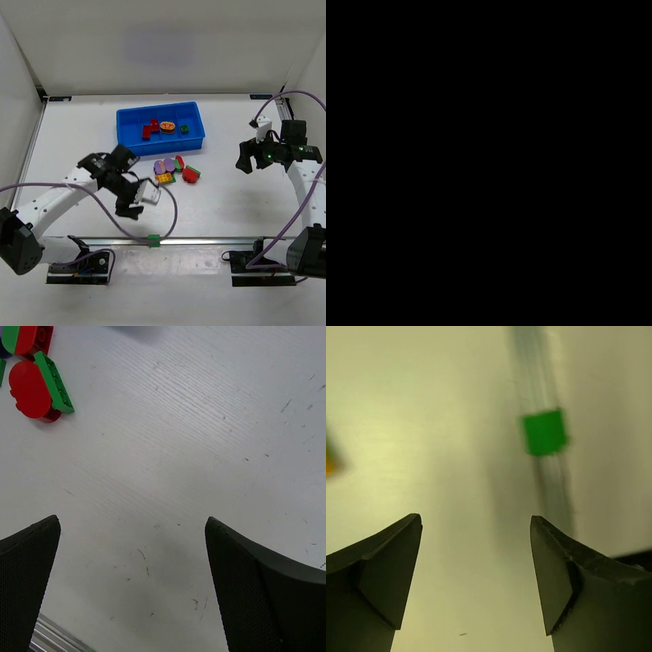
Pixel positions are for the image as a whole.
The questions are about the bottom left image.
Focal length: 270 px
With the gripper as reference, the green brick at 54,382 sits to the left.
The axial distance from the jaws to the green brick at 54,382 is 19 centimetres.
